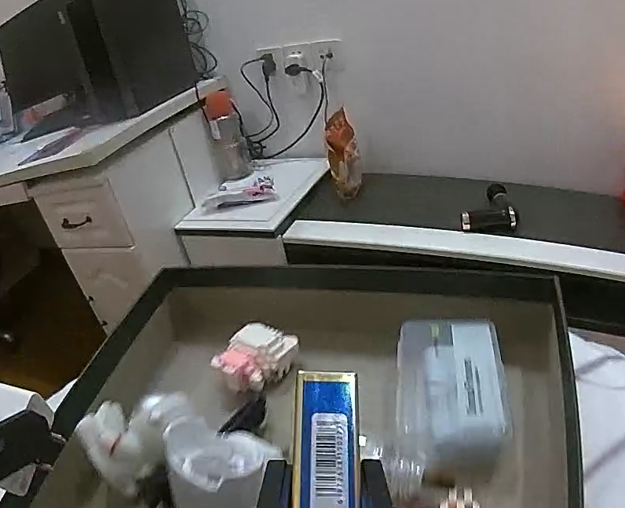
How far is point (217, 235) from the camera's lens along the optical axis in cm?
117.0

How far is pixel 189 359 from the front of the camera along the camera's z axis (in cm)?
34.3

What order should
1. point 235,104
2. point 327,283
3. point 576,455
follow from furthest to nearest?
point 235,104 > point 327,283 > point 576,455

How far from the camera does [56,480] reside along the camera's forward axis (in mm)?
232

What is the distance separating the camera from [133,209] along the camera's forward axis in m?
1.086

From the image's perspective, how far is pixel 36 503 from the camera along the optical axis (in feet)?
0.702

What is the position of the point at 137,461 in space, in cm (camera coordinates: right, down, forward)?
(-9.6, 10.8, 23.3)

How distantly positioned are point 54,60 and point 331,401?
161.1 cm

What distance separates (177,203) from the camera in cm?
122.7

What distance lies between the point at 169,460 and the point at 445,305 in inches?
7.34

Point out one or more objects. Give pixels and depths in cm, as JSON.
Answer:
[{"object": "slim blue box", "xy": [325, 494], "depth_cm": 9.2}]

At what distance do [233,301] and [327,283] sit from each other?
0.071 metres

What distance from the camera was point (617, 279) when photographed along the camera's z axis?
2.660 ft

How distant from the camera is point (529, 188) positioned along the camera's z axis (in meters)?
1.138

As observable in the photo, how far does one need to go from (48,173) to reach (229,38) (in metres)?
0.616

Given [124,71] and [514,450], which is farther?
[124,71]

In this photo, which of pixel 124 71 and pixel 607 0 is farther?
pixel 124 71

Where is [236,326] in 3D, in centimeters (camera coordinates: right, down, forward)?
(-5.5, 5.1, 34.6)
